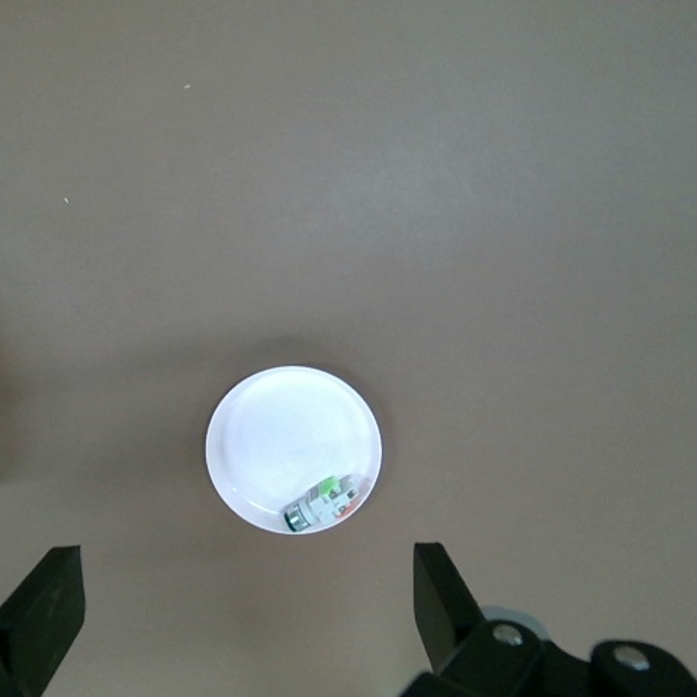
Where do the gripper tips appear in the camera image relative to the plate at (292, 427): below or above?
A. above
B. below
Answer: B
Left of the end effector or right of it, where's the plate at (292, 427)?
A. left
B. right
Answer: B
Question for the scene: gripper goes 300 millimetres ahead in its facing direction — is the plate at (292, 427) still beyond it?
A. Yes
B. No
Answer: A
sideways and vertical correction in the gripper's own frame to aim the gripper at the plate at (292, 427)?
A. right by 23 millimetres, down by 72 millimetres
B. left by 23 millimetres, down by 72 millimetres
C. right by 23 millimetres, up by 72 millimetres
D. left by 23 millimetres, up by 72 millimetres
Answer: A
